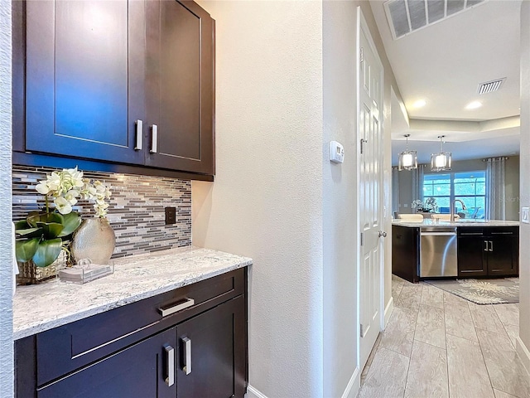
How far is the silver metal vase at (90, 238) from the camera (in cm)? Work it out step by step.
Edges: (93, 217), (94, 264)
True span: about 21.3 cm
Span in the image = sqrt((94 - 93)^2 + (264 - 217)^2) = 47 px
Focal length: about 260 px
Distance = focal length * true span / span in the image = 260 * 21.3 / 47 = 117.8 cm
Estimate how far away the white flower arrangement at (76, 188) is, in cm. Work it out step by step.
Edges: (35, 187), (111, 194)
True span: about 31.1 cm
Span in the image = sqrt((111 - 35)^2 + (194 - 187)^2) = 76 px
Distance = focal length * true span / span in the image = 260 * 31.1 / 76 = 106.4 cm
